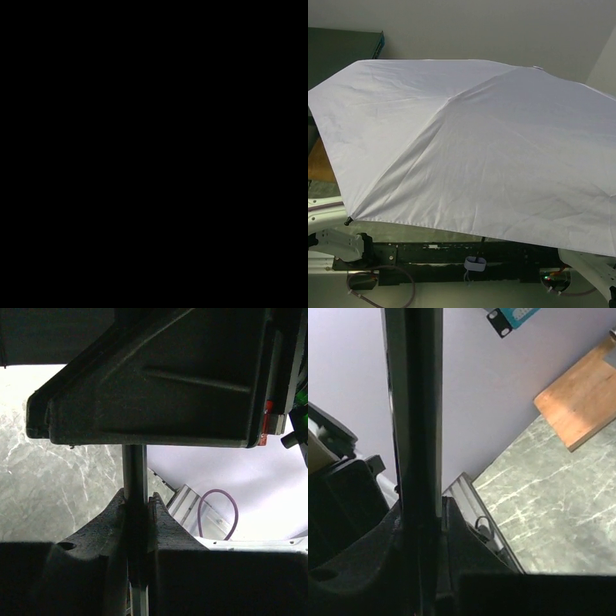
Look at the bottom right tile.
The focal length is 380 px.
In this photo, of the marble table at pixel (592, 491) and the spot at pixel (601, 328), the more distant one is the spot at pixel (601, 328).
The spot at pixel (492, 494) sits 847 mm from the camera.
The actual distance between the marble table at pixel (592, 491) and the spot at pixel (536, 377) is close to 347 mm.
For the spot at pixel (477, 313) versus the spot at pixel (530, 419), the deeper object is the spot at pixel (530, 419).
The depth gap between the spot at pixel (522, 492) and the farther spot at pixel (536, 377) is 122 mm.
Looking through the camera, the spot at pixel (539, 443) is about 837 mm away.
